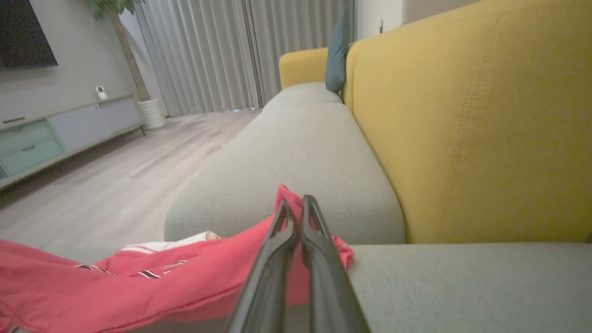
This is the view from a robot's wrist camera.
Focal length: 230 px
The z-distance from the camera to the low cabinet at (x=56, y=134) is 5.8 feet.
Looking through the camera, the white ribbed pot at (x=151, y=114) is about 9.6 feet away.
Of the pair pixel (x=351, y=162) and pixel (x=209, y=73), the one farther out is pixel (x=209, y=73).
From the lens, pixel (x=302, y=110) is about 4.0 feet away.
